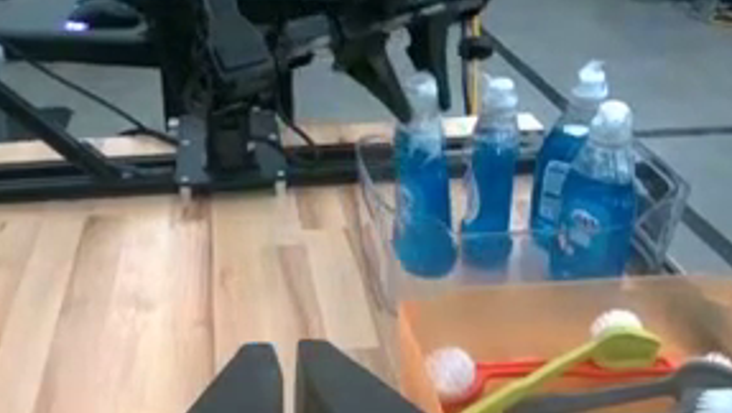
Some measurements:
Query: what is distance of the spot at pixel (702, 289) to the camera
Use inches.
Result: 26.7 inches.
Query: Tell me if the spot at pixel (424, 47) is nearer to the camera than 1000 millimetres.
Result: Yes.
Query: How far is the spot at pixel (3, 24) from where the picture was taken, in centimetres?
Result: 136.0 centimetres.
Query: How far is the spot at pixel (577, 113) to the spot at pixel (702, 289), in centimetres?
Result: 18.6 centimetres.
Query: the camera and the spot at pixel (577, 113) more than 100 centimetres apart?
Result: No.
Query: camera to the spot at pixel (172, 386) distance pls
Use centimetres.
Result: 62.6 centimetres.
